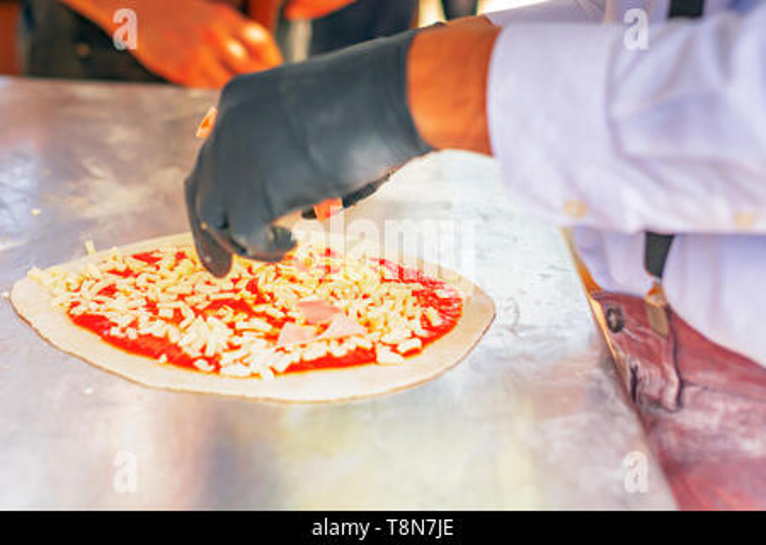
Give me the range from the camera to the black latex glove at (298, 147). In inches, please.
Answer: Depth: 25.1 in.
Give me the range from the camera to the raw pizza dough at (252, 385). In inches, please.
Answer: Depth: 27.2 in.
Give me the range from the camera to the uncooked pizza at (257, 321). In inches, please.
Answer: Depth: 29.6 in.
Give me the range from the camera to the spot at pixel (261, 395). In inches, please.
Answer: Depth: 26.9 in.
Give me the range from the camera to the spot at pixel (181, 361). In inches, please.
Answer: Depth: 28.0 in.
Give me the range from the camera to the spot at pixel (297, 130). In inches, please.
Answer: Depth: 25.1 in.
